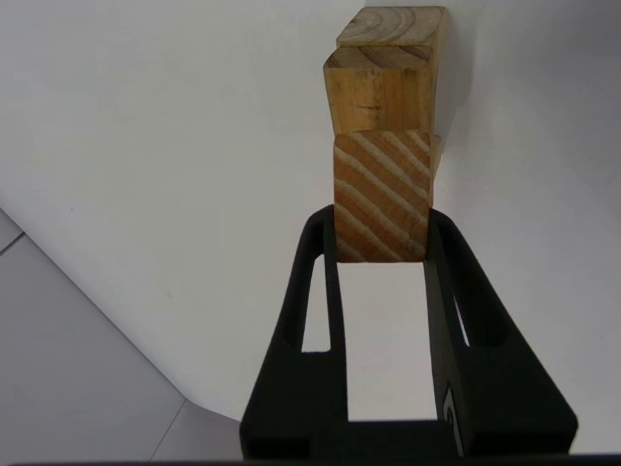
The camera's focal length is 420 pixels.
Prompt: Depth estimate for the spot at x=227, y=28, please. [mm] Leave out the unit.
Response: 173

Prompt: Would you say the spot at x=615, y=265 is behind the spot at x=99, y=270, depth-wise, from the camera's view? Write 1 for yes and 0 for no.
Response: 0

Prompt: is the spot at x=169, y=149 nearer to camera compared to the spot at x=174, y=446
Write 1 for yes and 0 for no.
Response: 1

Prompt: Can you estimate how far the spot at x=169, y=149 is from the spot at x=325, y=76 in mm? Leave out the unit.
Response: 154

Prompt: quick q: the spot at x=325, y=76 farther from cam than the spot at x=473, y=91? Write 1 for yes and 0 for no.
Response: 0

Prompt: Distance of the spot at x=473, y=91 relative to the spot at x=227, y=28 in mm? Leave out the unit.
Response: 101

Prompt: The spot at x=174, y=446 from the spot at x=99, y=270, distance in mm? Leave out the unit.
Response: 425

